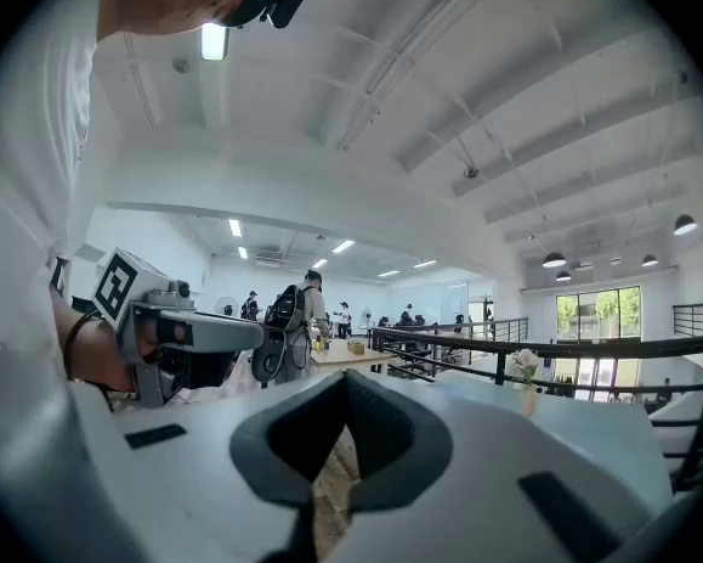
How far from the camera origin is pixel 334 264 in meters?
5.717

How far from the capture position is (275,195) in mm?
1829

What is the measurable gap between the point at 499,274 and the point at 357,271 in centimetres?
425.6

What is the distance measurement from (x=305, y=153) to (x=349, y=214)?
1005mm

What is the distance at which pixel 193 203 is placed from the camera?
142.7 centimetres

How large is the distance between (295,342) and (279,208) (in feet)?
4.583

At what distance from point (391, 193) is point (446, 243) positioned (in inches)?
57.00

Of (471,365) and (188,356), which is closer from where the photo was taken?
(188,356)

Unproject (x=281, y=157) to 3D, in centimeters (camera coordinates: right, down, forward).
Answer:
(-85.5, -152.5, 190.9)

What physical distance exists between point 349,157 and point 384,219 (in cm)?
105.2

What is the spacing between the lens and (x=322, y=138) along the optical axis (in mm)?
2114

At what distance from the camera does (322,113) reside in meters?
1.809

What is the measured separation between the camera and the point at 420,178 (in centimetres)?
303.1

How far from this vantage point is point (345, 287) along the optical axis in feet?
18.735

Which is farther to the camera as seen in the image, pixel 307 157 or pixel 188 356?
pixel 307 157

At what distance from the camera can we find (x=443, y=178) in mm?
3033

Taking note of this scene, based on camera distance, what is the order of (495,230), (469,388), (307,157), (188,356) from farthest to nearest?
(495,230), (307,157), (469,388), (188,356)

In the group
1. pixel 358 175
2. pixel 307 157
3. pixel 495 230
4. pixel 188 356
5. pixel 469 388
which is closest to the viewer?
pixel 188 356

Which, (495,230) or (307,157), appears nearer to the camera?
(307,157)

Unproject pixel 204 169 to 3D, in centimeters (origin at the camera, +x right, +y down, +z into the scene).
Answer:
(-161.2, -124.2, 149.4)

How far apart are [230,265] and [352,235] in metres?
4.854

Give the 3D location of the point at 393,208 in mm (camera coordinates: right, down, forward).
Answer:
(646, -1104, 2635)

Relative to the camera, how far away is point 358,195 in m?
2.355
